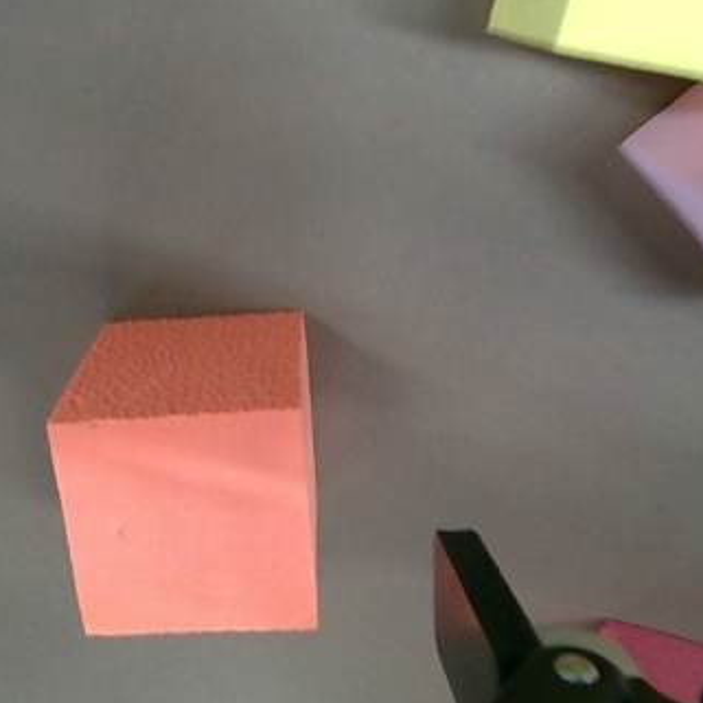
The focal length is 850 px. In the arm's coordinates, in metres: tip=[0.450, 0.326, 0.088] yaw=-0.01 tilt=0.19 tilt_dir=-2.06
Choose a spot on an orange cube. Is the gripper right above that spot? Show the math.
Orange cube: at (189, 471)
Going straight down, the gripper lands at: (204, 468)
Offset right in the picture: about -0.003 m
Offset up in the picture: about -0.001 m
Picture right, in the arm's axes = (cos(yaw), sin(yaw)) = (cos(-0.01), sin(-0.01)) = (1.000, -0.010)
Picture up, in the arm's axes = (-sin(yaw), cos(yaw)) = (0.010, 1.000)
Move = offset right * picture right + offset up * picture up = -0.003 * (1.000, -0.010) + (-0.001) * (0.010, 1.000) = (-0.003, -0.001) m
Goal = tip + move = (0.450, 0.326) + (-0.003, -0.001) = (0.447, 0.325) m
Length of the move = sqrt((-0.003)^2 + (-0.001)^2) = 0.003 m
Lined up (within 0.02 m)? 0.003 < 0.02, so yes
